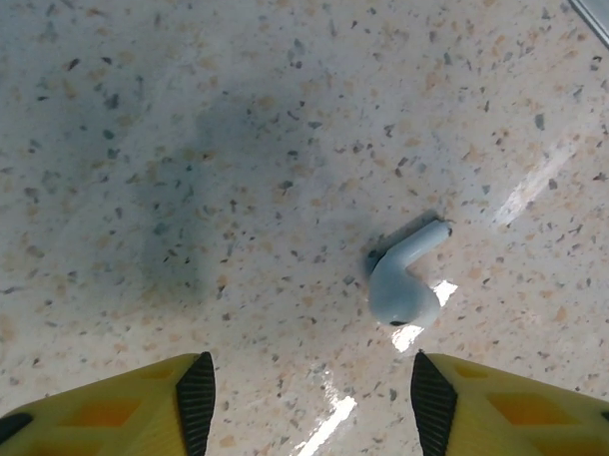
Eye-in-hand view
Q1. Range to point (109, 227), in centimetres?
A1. The camera is 9.9 cm from point (109, 227).

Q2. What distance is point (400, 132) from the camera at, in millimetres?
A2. About 103 mm from the camera.

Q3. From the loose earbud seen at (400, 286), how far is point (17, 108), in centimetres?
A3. Somewhere around 10.4 cm.

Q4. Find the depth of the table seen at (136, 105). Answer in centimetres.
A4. Estimated at 9.4 cm.

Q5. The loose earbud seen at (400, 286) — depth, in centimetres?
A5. Roughly 10.5 cm from the viewpoint.

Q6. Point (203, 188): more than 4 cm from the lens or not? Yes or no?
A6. yes

